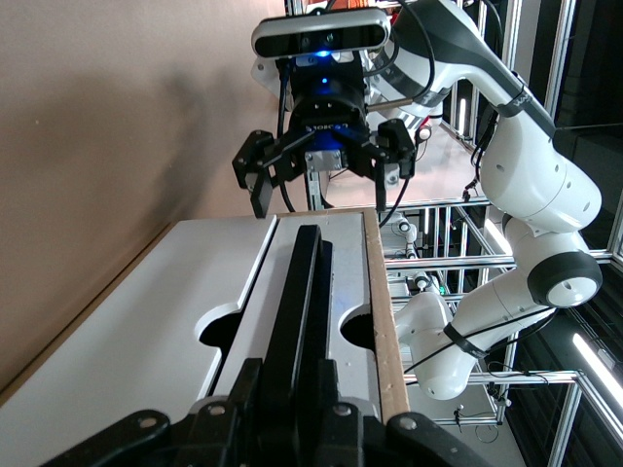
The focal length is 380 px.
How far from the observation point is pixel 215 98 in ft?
1.81

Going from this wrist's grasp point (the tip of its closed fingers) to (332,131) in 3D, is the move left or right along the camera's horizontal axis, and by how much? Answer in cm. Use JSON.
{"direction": "right", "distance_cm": 2.7}

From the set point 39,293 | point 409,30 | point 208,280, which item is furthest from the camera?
point 409,30

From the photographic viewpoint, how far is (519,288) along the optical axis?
2.078 ft

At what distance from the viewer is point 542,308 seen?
61.8cm

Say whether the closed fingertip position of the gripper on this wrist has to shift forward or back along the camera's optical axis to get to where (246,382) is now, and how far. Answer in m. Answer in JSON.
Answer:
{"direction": "back", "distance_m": 0.025}

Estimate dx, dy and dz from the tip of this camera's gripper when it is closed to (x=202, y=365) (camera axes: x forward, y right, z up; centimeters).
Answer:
(3.7, -4.9, -0.6)

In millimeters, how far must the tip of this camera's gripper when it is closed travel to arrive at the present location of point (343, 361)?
36

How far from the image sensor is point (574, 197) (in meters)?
0.51

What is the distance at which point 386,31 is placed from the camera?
285mm

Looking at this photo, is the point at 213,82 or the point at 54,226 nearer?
the point at 54,226

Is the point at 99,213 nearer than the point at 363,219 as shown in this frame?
Yes

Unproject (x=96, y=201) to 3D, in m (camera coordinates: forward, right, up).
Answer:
(0.283, -0.165, 0.027)

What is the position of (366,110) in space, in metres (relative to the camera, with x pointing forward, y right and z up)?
(0.405, 0.056, 0.137)

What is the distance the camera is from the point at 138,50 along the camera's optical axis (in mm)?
351

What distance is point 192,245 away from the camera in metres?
0.34

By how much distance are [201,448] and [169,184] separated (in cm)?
34.9

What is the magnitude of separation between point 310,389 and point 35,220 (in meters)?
0.20

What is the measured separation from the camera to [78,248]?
26.1cm

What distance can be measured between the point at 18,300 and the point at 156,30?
302 mm

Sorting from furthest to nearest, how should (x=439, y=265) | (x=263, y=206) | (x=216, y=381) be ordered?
(x=439, y=265)
(x=263, y=206)
(x=216, y=381)

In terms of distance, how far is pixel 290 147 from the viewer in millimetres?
353

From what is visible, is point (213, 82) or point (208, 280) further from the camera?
point (213, 82)

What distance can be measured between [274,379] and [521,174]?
0.47 m

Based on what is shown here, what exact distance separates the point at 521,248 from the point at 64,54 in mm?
628

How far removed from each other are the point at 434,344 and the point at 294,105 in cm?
59.3

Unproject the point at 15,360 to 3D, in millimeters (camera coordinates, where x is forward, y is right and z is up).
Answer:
(210, -168, -69)
